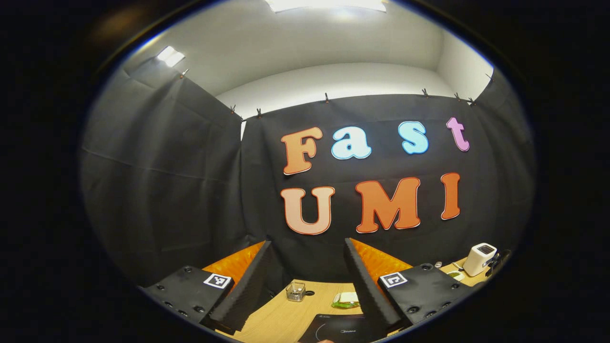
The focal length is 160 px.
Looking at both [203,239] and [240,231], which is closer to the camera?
[203,239]

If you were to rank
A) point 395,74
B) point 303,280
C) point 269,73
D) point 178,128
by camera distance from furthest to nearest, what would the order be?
point 269,73, point 395,74, point 303,280, point 178,128

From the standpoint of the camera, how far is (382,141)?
2.164 ft

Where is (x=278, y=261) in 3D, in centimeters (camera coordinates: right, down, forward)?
(-15.5, 59.1, 75.3)

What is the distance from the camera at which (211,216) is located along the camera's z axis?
2.032ft

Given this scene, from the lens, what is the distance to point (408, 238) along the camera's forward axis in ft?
1.78

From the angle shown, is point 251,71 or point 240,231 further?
point 251,71

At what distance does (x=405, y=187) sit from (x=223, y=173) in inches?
36.70

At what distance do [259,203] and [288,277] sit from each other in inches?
22.48

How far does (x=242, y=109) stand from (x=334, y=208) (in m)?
2.17

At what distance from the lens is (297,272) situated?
0.72 meters

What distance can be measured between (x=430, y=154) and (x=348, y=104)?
54.7 centimetres

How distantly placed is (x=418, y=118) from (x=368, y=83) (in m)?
1.39

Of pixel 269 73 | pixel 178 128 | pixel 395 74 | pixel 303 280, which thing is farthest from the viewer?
pixel 269 73

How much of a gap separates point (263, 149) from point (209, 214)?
515 mm

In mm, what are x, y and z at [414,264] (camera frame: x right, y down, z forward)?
(578, 542, 498)

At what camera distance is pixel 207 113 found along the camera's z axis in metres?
0.68

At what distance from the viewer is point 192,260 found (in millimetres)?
418

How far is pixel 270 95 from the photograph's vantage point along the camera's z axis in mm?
1933

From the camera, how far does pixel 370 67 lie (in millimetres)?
1581

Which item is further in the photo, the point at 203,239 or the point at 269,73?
the point at 269,73

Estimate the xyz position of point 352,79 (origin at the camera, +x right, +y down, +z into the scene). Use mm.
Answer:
(648, -1432, 1617)

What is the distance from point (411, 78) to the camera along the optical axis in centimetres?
136.4
